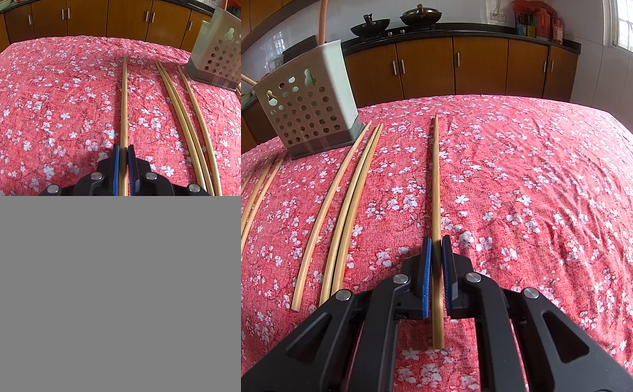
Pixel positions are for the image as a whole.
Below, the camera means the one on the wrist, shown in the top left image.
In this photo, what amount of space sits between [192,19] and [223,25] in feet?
4.224

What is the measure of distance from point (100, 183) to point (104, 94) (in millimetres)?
127

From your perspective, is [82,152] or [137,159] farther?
[82,152]

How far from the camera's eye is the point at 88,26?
47.27 inches

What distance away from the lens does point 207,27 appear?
0.606ft

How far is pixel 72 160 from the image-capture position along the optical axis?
0.115 meters

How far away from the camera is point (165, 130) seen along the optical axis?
15.1 cm

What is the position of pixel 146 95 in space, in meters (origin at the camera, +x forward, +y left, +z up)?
(0.190, -0.036, 0.003)

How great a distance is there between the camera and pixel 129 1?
1032mm

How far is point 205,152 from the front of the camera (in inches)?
5.27

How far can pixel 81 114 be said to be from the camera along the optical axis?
15.5 cm

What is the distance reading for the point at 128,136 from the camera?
141 mm

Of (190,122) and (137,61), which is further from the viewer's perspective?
(137,61)

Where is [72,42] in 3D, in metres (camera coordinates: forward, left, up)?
(0.297, 0.110, 0.131)

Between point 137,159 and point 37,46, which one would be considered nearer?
point 137,159

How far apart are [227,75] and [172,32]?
4.010 feet
